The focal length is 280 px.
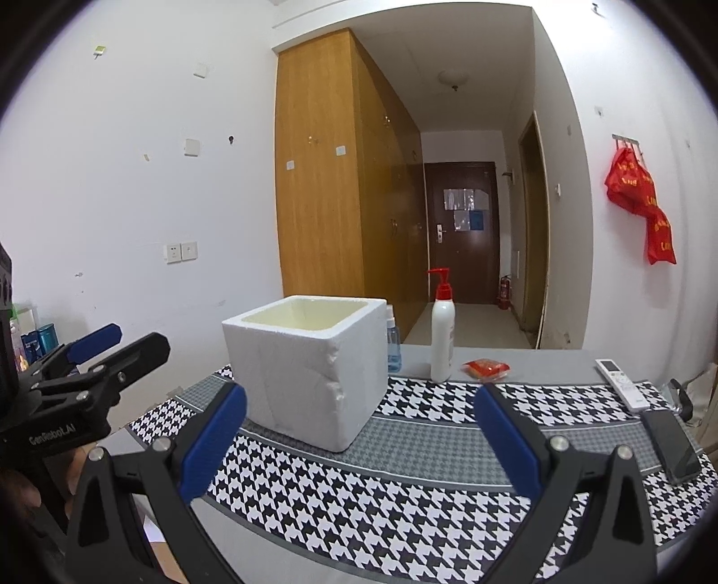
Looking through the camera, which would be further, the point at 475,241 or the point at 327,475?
the point at 475,241

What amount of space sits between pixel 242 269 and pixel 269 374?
50.93 inches

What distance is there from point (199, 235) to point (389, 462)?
130.4 cm

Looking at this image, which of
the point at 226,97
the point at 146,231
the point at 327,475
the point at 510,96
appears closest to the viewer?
the point at 327,475

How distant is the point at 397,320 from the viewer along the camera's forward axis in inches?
92.33

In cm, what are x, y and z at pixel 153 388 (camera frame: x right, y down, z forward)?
(-91.7, 36.6, 92.9)

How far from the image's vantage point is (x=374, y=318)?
0.373m

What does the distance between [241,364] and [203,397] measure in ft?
0.635

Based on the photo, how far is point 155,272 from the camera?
94.3 centimetres

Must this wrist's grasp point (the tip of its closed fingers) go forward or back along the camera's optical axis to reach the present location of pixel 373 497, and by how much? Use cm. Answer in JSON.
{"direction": "forward", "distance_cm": 11.1}

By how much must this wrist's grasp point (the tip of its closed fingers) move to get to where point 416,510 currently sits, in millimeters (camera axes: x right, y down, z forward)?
(57, 170, 88)

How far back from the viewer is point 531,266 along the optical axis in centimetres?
237.7

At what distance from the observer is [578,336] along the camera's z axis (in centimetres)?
115.8

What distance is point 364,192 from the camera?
5.048 feet

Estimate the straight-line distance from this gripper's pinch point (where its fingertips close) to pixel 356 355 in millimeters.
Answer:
198

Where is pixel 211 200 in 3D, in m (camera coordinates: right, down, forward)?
(-0.761, -0.541, 1.194)

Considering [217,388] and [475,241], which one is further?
[475,241]

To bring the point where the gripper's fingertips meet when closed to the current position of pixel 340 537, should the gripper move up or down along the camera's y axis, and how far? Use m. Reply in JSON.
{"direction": "down", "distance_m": 0.182}

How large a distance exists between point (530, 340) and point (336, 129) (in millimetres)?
2475

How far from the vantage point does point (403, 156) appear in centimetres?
245.1

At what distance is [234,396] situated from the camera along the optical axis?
0.097m

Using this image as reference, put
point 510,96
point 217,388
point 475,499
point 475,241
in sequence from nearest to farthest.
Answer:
point 475,499 → point 217,388 → point 510,96 → point 475,241

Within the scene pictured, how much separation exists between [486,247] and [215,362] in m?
3.553

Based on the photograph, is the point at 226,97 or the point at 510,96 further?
the point at 510,96

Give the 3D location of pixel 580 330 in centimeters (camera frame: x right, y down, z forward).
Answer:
(120.0, 13.3, 113.8)

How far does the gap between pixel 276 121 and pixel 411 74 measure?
140.2 cm

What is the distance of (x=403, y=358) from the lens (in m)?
0.581
